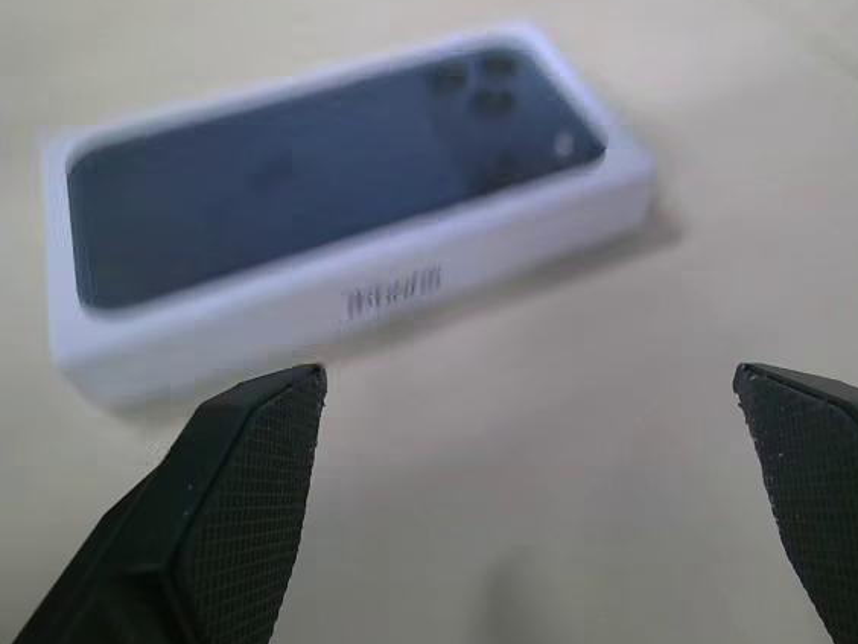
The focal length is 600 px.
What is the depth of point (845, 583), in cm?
7.2
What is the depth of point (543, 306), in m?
0.182
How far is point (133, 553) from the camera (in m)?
0.056
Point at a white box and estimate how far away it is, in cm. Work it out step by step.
Position in the image: (336, 283)
Endpoints: (49, 283), (627, 132)
Size in pixels = sqrt((627 - 49)^2 + (283 - 132)^2) = 597 px
True size ≈ 17.5 cm
Depth = focal length * true size / size in pixels = 600 * 17.5 / 597 = 17.6 cm
